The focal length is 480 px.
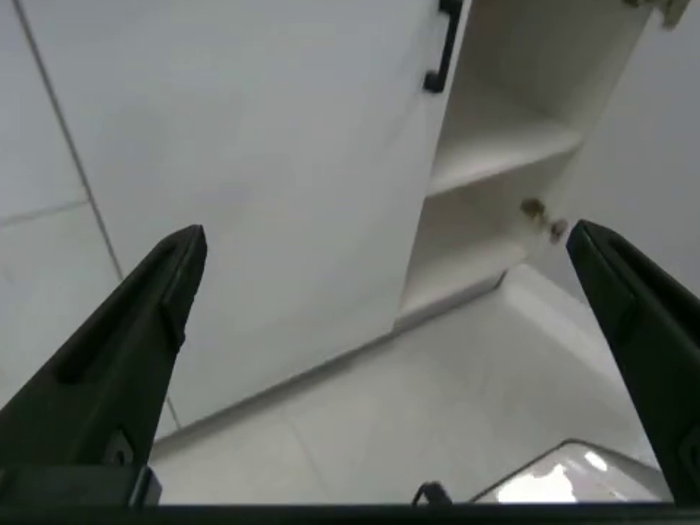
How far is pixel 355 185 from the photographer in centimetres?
56.7

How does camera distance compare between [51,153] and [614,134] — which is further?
[614,134]

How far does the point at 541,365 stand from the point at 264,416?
556 millimetres

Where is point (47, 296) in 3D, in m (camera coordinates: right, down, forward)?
(-0.284, 0.032, 0.441)

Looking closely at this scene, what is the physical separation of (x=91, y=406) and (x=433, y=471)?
2.601 ft

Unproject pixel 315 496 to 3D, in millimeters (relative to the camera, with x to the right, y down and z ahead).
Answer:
(-54, 364, 729)

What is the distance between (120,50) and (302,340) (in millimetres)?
473

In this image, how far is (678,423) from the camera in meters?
0.082

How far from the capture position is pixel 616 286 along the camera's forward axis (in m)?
0.100

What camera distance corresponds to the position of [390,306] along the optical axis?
2.621 ft

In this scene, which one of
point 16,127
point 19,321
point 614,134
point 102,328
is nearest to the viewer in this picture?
point 102,328

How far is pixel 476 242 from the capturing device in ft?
3.365

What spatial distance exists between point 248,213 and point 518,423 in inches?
25.19

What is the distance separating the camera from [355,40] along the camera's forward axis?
442 millimetres

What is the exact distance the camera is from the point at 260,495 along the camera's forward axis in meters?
0.726

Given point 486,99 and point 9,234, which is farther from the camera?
point 486,99

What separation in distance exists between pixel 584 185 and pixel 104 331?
905 mm

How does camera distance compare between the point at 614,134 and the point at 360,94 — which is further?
the point at 614,134

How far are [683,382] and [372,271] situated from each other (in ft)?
2.051

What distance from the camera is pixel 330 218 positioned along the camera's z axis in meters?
0.578

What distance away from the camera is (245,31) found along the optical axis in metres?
0.383

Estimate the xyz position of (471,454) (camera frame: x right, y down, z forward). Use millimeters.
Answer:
(208, 329, 802)

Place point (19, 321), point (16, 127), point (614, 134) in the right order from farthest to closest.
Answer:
point (614, 134), point (19, 321), point (16, 127)
